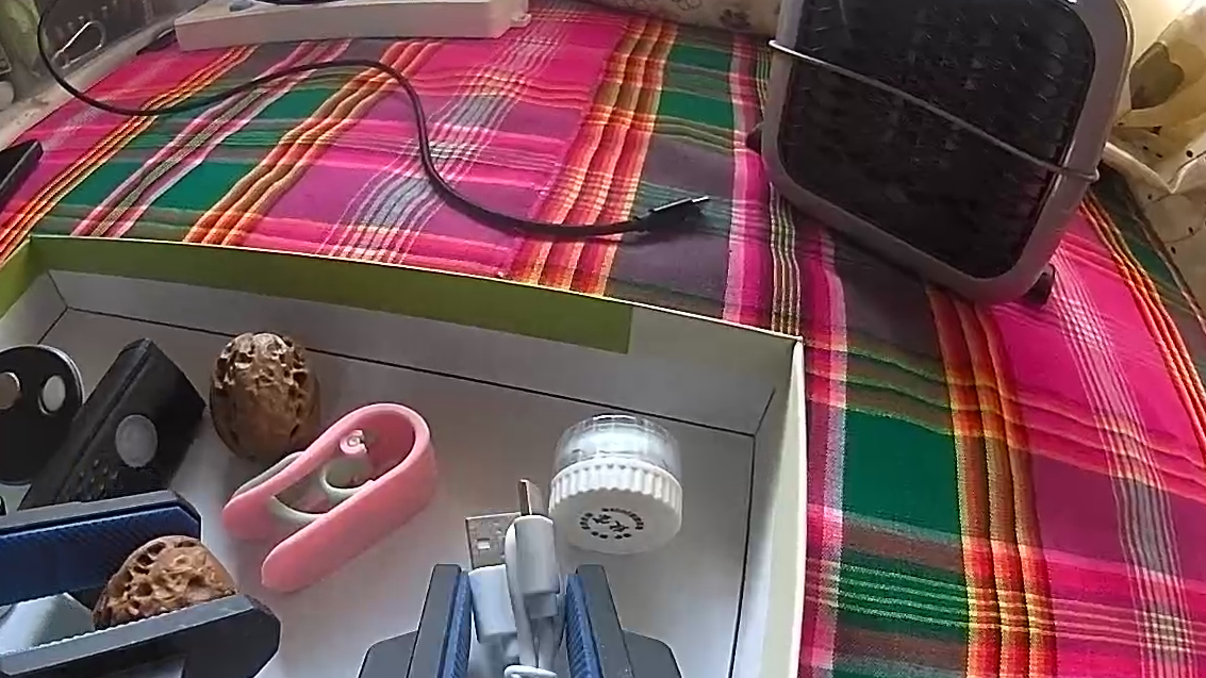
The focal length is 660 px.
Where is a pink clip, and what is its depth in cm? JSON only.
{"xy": [369, 473], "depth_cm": 14.0}
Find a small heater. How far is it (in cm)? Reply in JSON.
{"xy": [950, 69], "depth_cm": 14.1}
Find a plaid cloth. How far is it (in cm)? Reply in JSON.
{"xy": [1056, 593], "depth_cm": 12.4}
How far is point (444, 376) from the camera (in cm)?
17.1
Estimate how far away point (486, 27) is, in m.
0.334
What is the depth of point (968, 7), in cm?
12.4
